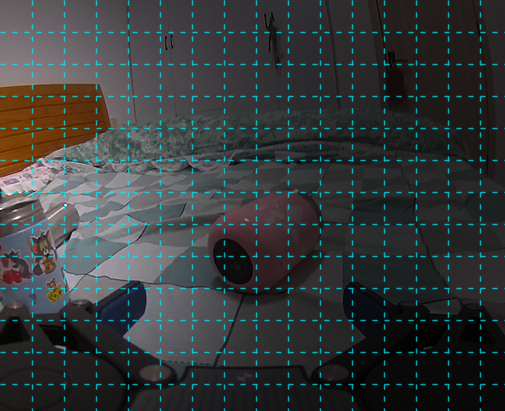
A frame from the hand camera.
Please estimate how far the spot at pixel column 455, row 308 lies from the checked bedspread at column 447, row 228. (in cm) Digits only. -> 19.0
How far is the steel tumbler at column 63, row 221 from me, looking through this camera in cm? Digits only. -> 44.8
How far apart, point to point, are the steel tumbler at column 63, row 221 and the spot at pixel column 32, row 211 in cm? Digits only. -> 25.1
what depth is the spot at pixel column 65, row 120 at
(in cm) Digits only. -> 167.1
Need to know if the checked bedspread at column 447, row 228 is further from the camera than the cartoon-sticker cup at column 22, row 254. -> Yes
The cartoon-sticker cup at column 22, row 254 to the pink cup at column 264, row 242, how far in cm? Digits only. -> 21.9
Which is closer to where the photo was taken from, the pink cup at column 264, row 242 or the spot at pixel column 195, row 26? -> pink cup at column 264, row 242
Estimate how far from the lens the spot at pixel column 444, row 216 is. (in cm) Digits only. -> 38.0
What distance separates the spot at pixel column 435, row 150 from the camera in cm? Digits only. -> 84.6
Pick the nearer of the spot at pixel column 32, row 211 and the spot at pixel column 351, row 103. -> spot at pixel column 32, row 211
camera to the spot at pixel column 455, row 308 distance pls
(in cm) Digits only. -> 19.0
